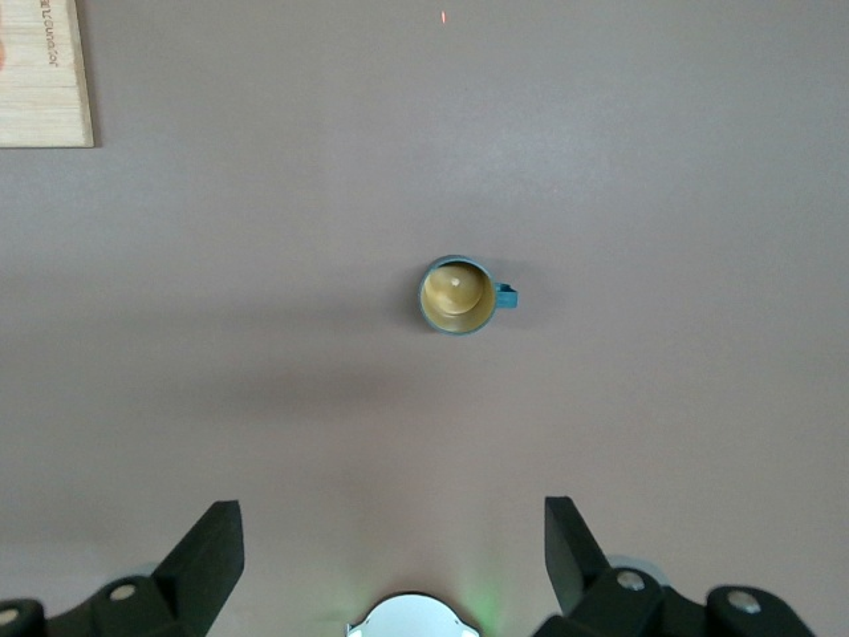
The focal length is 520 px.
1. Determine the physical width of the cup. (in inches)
approximately 3.8 inches
